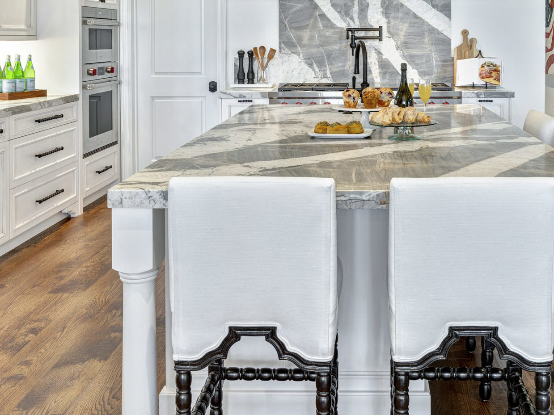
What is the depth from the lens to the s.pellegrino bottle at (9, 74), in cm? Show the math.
Edge pixels: (9, 55), (8, 93)
Real span parallel to the image plane ≈ 24.4 cm
Span in the image = √((9 − 8)² + (93 − 55)²) = 38 px
Focal length ≈ 740 px
Depth = focal length × real span / span in the image = 740 × 24.4 / 38 = 475.2 cm
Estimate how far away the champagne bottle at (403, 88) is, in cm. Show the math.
Edge pixels: (401, 63), (408, 106)
Real span parallel to the image plane ≈ 19.7 cm
Span in the image = √((408 − 401)² + (106 − 63)²) = 44 px
Depth = focal length × real span / span in the image = 740 × 19.7 / 44 = 331.3 cm
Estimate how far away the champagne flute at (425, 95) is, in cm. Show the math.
Edge pixels: (427, 82), (424, 110)
Real span parallel to the image plane ≈ 13.0 cm
Span in the image = √((427 − 424)² + (110 − 82)²) = 28 px
Depth = focal length × real span / span in the image = 740 × 13.0 / 28 = 343.6 cm
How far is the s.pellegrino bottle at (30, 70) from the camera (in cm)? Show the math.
Edge pixels: (29, 54), (29, 91)
Real span parallel to the image plane ≈ 24.8 cm
Span in the image = 91 − 54 = 37 px
Depth = focal length × real span / span in the image = 740 × 24.8 / 37 = 496.0 cm
